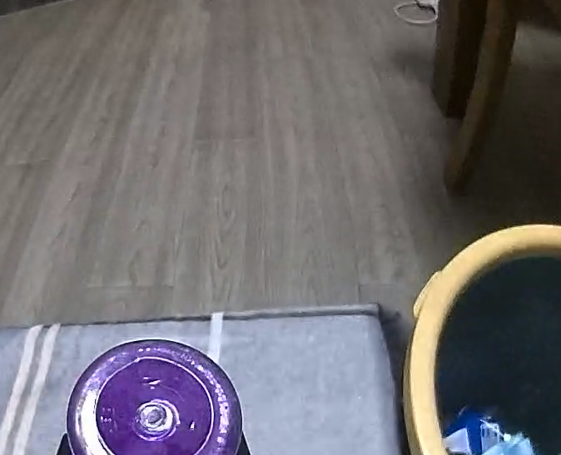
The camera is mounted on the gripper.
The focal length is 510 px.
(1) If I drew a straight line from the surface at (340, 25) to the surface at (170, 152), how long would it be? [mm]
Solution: about 595mm
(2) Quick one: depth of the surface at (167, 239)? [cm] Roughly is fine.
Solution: about 70cm
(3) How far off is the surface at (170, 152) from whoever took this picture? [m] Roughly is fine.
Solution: about 0.83m
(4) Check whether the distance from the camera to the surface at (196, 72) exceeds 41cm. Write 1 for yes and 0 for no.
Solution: 1
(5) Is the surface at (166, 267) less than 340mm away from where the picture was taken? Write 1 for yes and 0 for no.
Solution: 0
